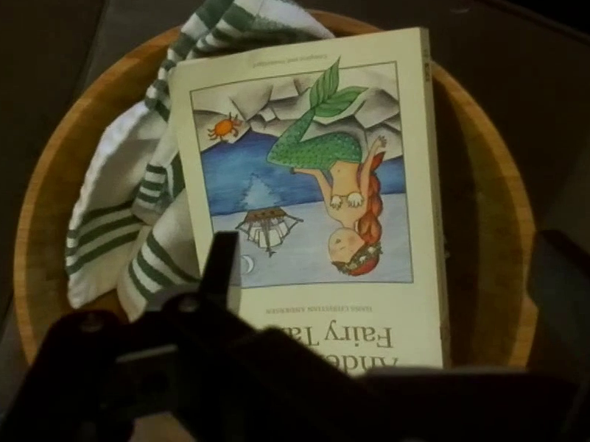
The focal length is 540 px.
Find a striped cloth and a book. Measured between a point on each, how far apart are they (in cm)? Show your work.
Striped cloth: at (128, 249), depth ≈ 34.5 cm
Book: at (305, 115), depth ≈ 27.5 cm
Gap across the image ≈ 13.5 cm
Depth gap = 34.5 - 27.5 = 7.0 cm
Total distance = sqrt(gap across the image^2 + depth gap^2) = sqrt(13.5^2 + 7.0^2) = 15.2 cm
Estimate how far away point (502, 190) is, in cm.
27.8
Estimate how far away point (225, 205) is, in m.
0.287
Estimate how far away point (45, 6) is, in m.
0.438
